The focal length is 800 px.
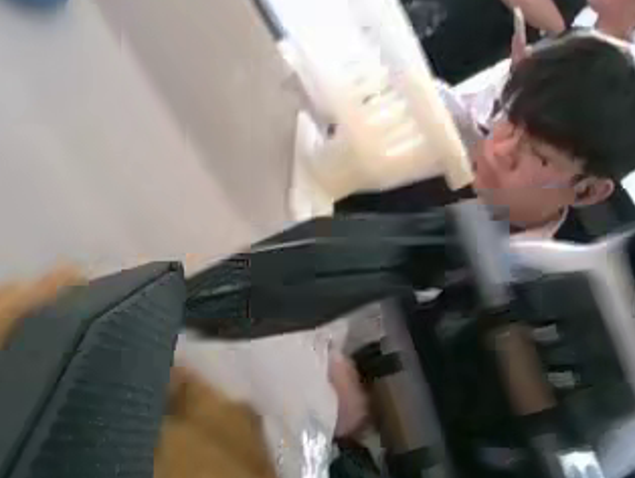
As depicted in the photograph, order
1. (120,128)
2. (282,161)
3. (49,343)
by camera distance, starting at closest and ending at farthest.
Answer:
1. (49,343)
2. (120,128)
3. (282,161)

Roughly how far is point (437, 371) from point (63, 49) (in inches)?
7.37

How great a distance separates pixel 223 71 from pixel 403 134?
0.470ft

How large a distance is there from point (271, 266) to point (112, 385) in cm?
8.5

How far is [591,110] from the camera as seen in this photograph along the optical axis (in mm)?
874

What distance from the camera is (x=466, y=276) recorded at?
178mm

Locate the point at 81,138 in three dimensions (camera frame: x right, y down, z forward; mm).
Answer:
(-77, -33, 269)

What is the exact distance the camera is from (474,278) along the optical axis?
176mm

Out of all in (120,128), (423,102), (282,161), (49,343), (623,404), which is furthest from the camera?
(282,161)

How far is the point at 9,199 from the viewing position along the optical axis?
0.215 metres

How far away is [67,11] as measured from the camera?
0.308 metres

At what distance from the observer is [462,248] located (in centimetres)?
17.9

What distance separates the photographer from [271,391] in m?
0.314

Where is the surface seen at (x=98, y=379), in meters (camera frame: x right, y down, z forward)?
(-0.020, 0.013, 0.076)

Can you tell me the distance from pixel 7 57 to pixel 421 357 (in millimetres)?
160

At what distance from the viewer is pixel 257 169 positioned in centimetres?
44.1

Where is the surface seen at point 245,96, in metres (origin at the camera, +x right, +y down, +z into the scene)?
(-0.043, -0.087, 0.489)

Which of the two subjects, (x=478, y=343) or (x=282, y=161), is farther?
(x=282, y=161)

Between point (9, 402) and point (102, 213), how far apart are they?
0.643 feet

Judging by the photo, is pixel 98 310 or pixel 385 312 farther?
pixel 385 312

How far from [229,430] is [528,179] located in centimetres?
75.6

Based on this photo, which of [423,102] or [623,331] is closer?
[623,331]

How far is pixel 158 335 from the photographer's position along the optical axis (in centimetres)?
9.7
